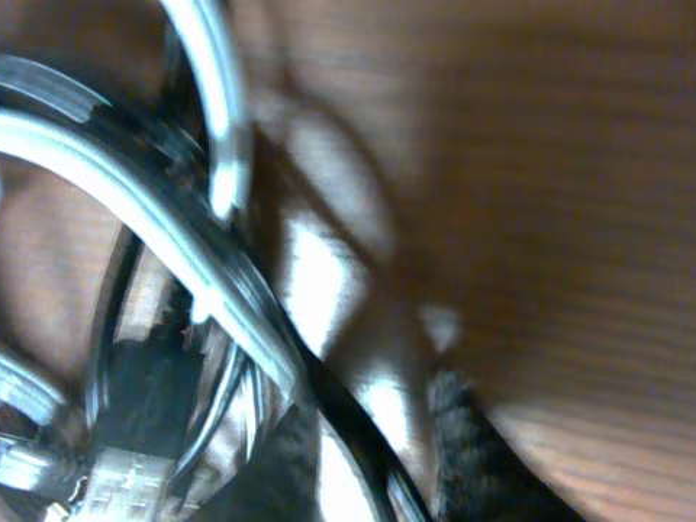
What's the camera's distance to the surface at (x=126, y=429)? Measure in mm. Its depth is about 97 mm.
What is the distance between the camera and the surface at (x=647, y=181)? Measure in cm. About 7.2 cm from the camera.
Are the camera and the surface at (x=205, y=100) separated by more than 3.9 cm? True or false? True
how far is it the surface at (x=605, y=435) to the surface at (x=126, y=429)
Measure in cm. Around 9.6 cm.
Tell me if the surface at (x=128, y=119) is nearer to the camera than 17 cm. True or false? True
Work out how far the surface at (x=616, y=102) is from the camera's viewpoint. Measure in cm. Approximately 6.9 cm.
